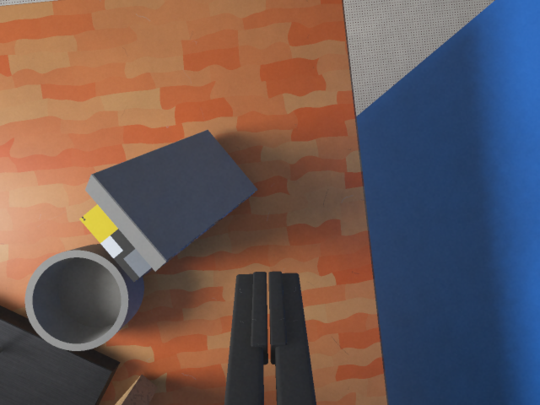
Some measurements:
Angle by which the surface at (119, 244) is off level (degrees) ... 0°
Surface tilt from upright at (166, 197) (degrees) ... 41°
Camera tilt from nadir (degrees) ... 2°
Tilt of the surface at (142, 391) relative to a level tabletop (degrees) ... 90°
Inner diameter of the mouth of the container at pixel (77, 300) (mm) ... 59 millimetres
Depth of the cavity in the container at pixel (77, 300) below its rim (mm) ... 25 millimetres
